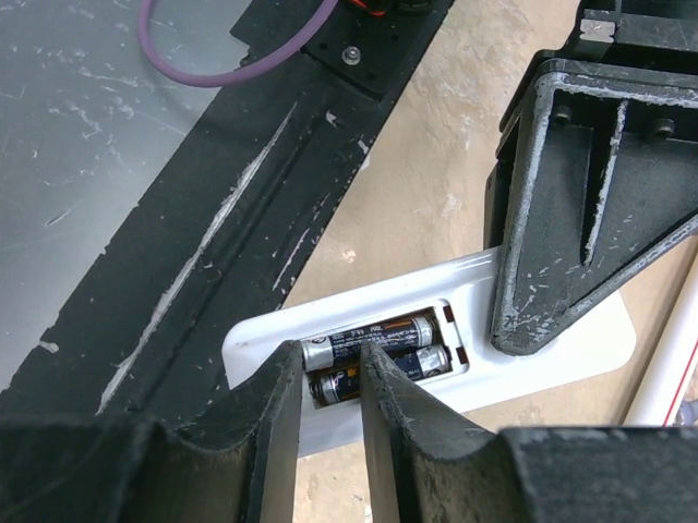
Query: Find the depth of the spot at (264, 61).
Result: roughly 27.6 centimeters
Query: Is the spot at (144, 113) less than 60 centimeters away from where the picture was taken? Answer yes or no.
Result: yes
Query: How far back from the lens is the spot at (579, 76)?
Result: roughly 13.6 centimeters
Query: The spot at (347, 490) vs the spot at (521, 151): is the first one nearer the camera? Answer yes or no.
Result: no
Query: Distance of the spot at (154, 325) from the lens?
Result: roughly 27.9 centimeters
